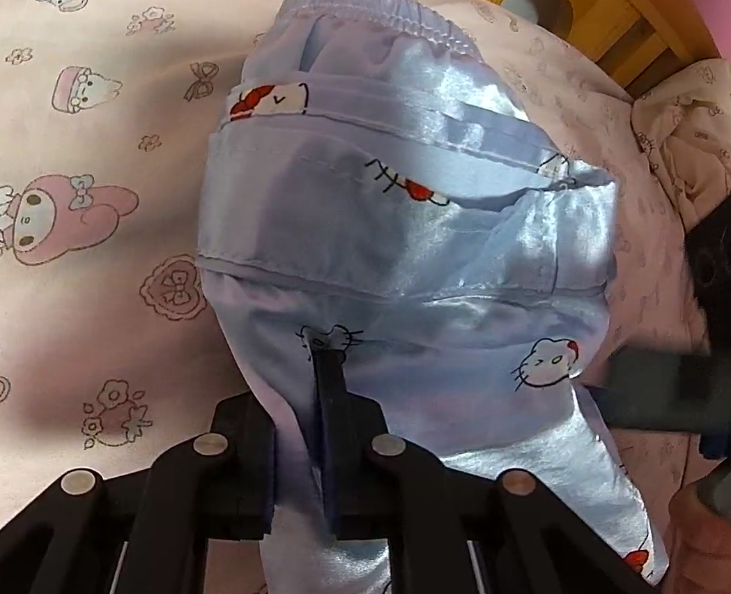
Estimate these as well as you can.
Using depth, how far is the surface at x=272, y=251 from the surface at x=394, y=290?
Answer: 3.4 cm
Find the distance between the surface at x=493, y=245 and the camera.
Answer: 12.4 cm
Is the surface at x=313, y=65 less than 5 cm away from where the picture was taken?
Answer: No
Need depth of the surface at x=394, y=290 from the camera.
Answer: 11.4 cm
